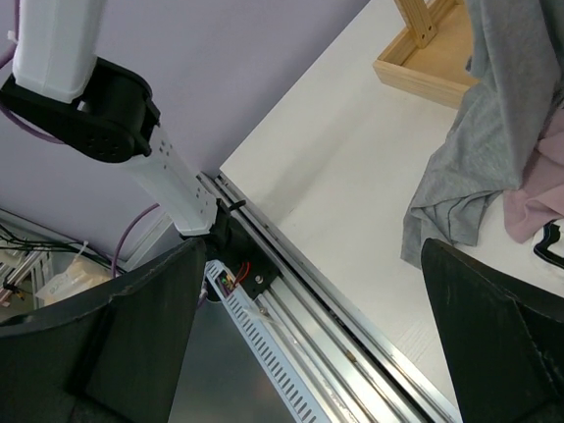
* **side shift to align with the grey garment at 556,30:** right by 0.27 metres
* **fingers to the grey garment at 556,30 forward along the approach axis:** 0.33 metres
